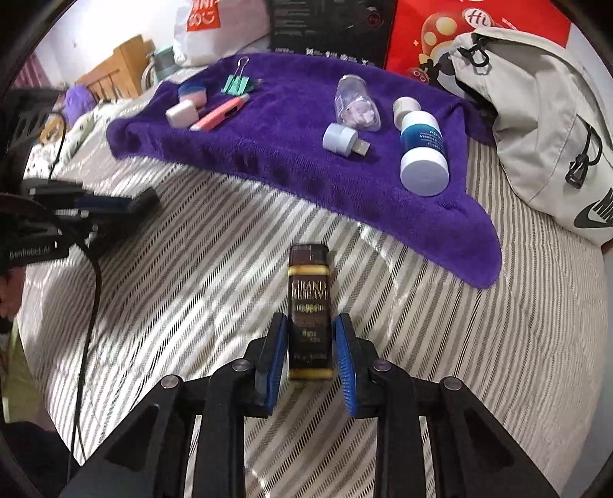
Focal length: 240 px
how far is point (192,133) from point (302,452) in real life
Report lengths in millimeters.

Approximately 223 millimeters

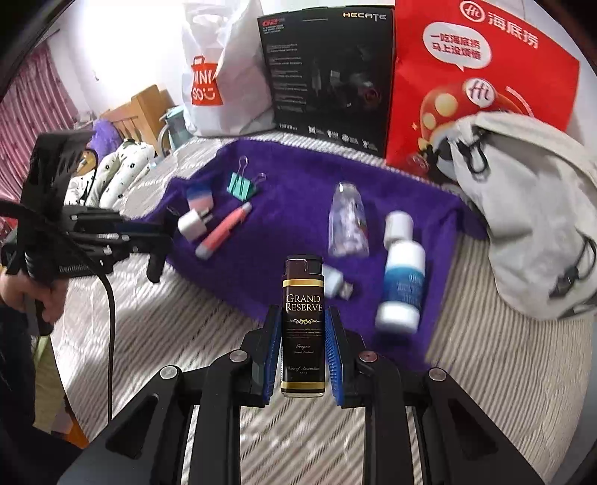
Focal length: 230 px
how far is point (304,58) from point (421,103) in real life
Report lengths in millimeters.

Approximately 180 millimeters

